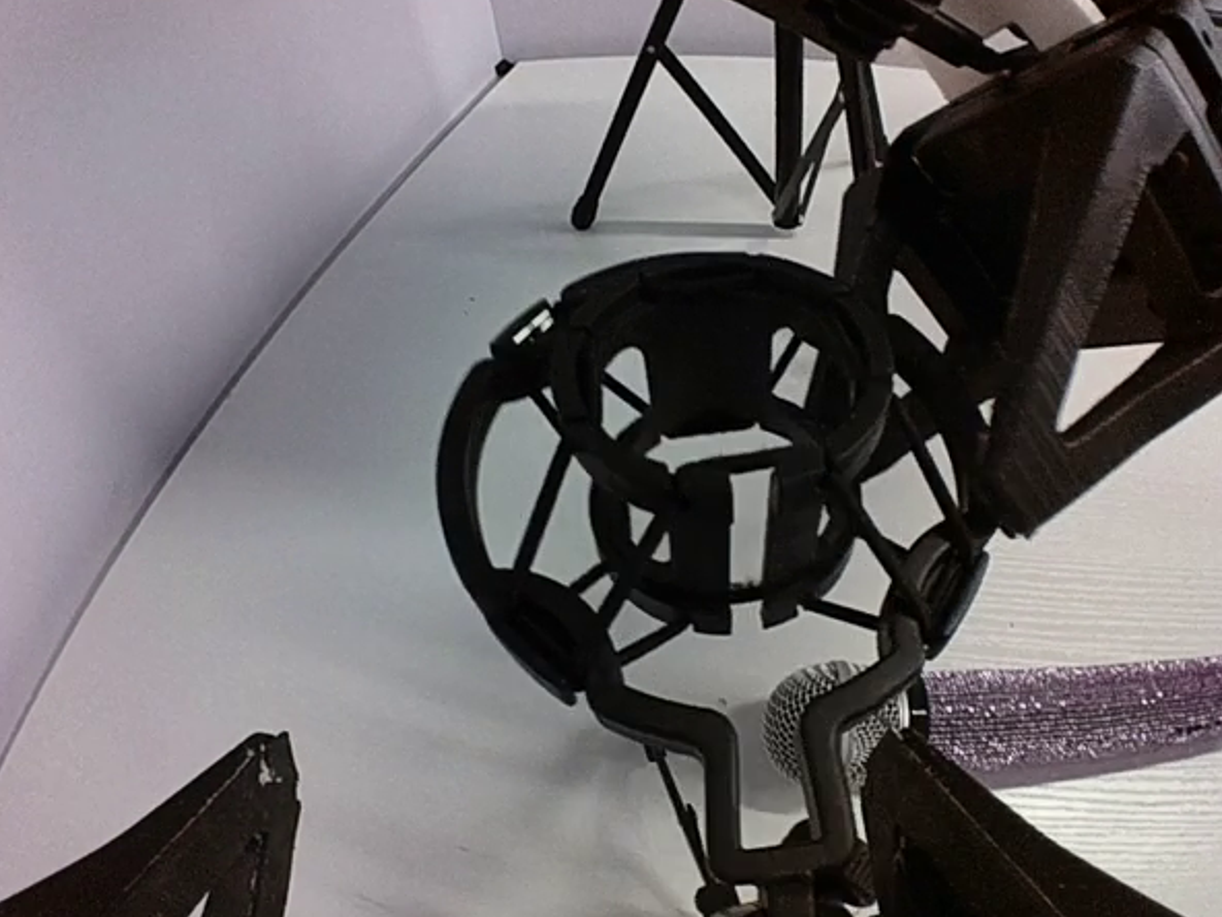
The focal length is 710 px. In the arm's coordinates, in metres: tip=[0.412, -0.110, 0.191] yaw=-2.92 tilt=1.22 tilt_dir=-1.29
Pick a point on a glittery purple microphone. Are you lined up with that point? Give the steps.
Glittery purple microphone: at (989, 719)
Where the gripper would land if lowered straight down: (672, 897)
Gap right in the picture ≈ 0.134 m
Gap up in the picture ≈ 0.050 m
Picture right, in the arm's axes = (cos(yaw), sin(yaw)) = (cos(-2.92), sin(-2.92)) = (-0.976, -0.220)
Picture up, in the arm's axes = (-sin(yaw), cos(yaw)) = (0.220, -0.976)
Move = gap right × picture right + gap up × picture up = 0.134 × (-0.976, -0.220) + 0.050 × (0.220, -0.976) = (-0.120, -0.078) m
New position = tip + move = (0.412, -0.110) + (-0.120, -0.078) = (0.292, -0.188) m
Distance to move = √((-0.120)² + (-0.078)²) = 0.143 m
Lined up (within 0.02 m)? 0.143 ≥ 0.02, so no
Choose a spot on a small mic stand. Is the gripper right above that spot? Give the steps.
Small mic stand: at (789, 188)
Where the gripper would land if lowered straight down: (672, 897)
Gap right in the picture ≈ 0.121 m
Gap up in the picture ≈ 0.409 m
Picture right, in the arm's axes = (cos(yaw), sin(yaw)) = (cos(-2.92), sin(-2.92)) = (-0.976, -0.220)
Picture up, in the arm's axes = (-sin(yaw), cos(yaw)) = (0.220, -0.976)
Move = gap right × picture right + gap up × picture up = 0.121 × (-0.976, -0.220) + 0.409 × (0.220, -0.976) = (-0.028, -0.426) m
New position = tip + move = (0.412, -0.110) + (-0.028, -0.426) = (0.384, -0.536) m
Distance to move = √((-0.028)² + (-0.426)²) = 0.427 m
Lined up (within 0.02 m)? 0.427 ≥ 0.02, so no
